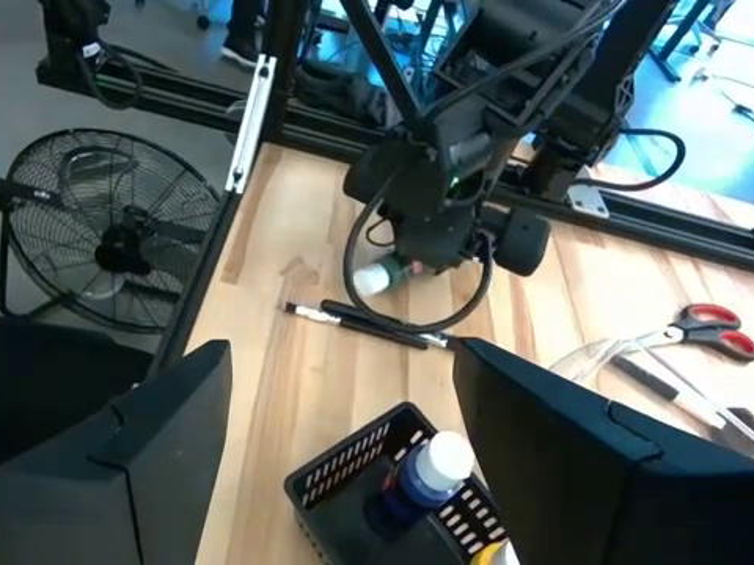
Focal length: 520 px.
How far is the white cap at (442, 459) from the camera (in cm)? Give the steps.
Actual size ≈ 2.6 cm
Edges: (427, 444), (462, 479)
Apparent size = sqrt((462 - 427)^2 + (479 - 444)^2) = 49 px
Depth = focal length * actual size / apparent size = 520 * 2.6 / 49 = 27.6 cm
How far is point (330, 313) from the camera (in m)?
0.461
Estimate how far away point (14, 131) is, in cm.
180.5
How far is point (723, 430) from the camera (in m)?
0.467
